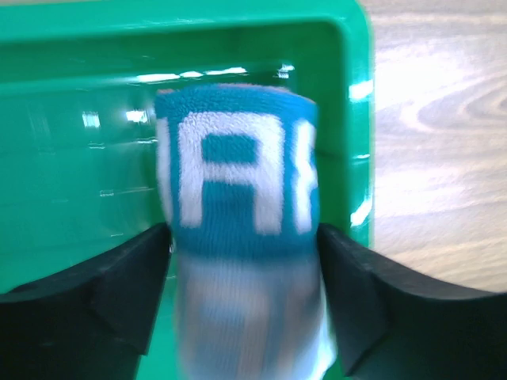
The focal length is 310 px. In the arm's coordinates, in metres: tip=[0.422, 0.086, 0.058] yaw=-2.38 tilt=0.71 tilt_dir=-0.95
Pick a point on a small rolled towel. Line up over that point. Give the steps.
Small rolled towel: pixel (238, 182)
Where the gripper would land: (243, 228)
Error right in the picture: about -0.005 m
Error up in the picture: about 0.027 m
Picture right, in the arm's axes = (cos(yaw), sin(yaw)) = (cos(-2.38), sin(-2.38)) = (-0.724, -0.690)
Picture up, in the arm's axes = (-sin(yaw), cos(yaw)) = (0.690, -0.724)
Move = error right * picture right + error up * picture up = -0.005 * (-0.724, -0.690) + 0.027 * (0.690, -0.724) = (0.022, -0.016) m
Target = tip + move = (0.422, 0.086) + (0.022, -0.016) = (0.444, 0.070) m
Length of the move = sqrt(0.022^2 + (-0.016)^2) = 0.027 m
Lined up already (within 0.02 m)? 0.027 >= 0.02, so no
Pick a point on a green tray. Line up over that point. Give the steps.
Green tray: pixel (79, 119)
Where the gripper would land: (243, 228)
Error right in the picture: about -0.083 m
Error up in the picture: about 0.052 m
Picture right, in the arm's axes = (cos(yaw), sin(yaw)) = (cos(-2.38), sin(-2.38)) = (-0.724, -0.690)
Picture up, in the arm's axes = (-sin(yaw), cos(yaw)) = (0.690, -0.724)
Move = error right * picture right + error up * picture up = -0.083 * (-0.724, -0.690) + 0.052 * (0.690, -0.724) = (0.096, 0.020) m
Target = tip + move = (0.422, 0.086) + (0.096, 0.020) = (0.518, 0.106) m
Length of the move = sqrt(0.096^2 + 0.020^2) = 0.098 m
Lined up already (within 0.02 m)? 0.098 >= 0.02, so no
